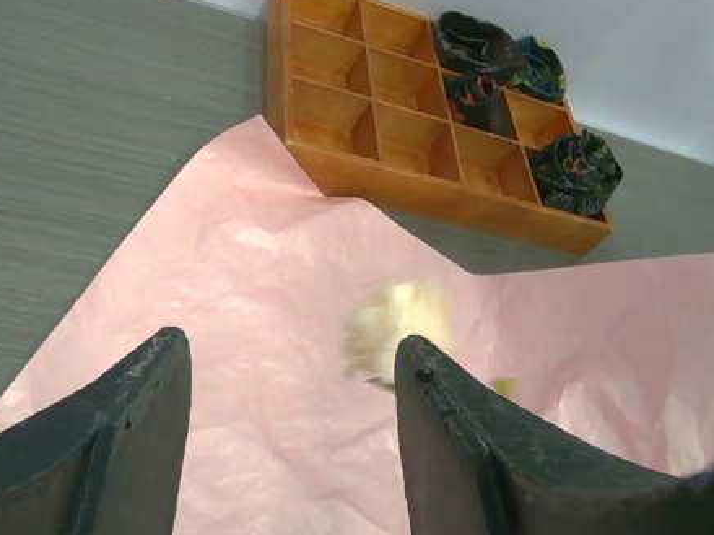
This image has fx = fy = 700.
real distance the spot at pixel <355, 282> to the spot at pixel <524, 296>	14 centimetres
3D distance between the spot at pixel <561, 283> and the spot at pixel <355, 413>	20 centimetres
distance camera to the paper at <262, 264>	54 centimetres
